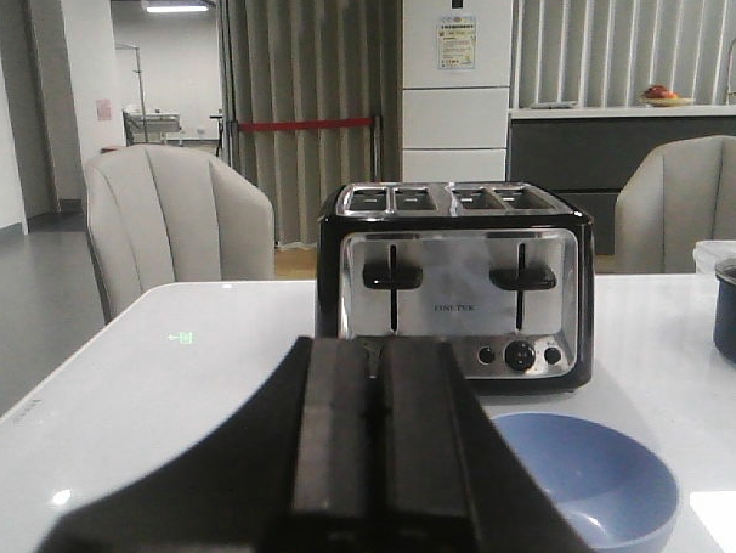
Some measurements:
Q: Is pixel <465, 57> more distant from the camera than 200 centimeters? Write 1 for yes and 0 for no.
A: 1
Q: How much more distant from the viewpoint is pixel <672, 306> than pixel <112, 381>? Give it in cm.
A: 17.4
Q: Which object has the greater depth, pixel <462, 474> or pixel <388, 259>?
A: pixel <388, 259>
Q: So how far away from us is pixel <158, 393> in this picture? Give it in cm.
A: 59.0
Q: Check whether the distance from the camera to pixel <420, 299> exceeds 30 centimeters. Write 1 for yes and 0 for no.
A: 1
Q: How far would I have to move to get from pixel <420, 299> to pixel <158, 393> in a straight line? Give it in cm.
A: 27.2
